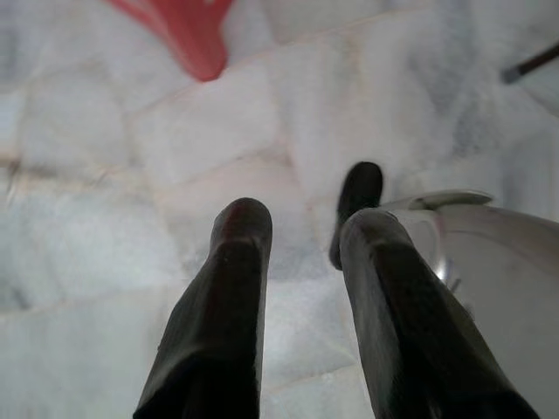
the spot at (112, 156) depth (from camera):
65 cm
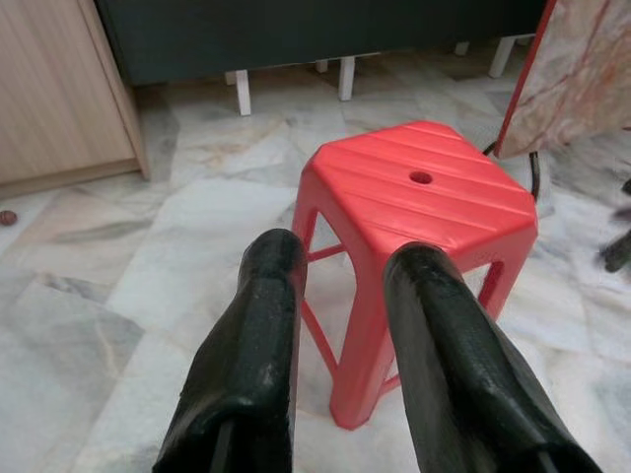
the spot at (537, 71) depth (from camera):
83 cm
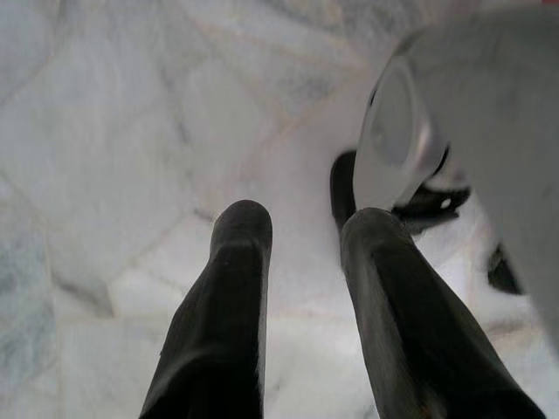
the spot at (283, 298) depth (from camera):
58 cm
